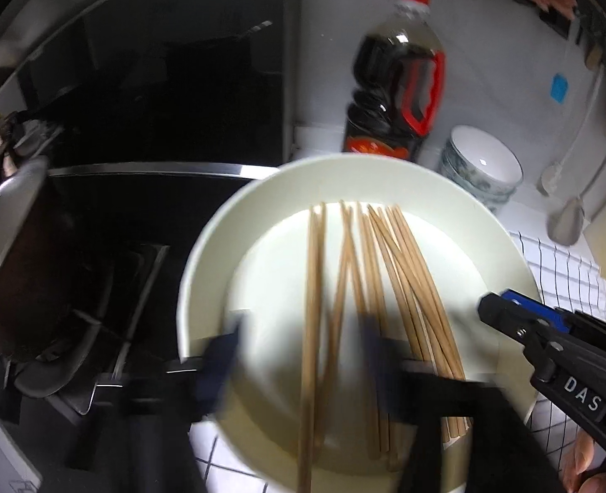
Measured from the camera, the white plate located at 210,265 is 179 mm away.
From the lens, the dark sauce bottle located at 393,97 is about 214 mm away.
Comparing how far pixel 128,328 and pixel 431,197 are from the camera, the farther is pixel 431,197.
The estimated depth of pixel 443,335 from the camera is 189 mm.
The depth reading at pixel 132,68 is 214 mm.
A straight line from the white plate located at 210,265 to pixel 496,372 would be 270 mm long.
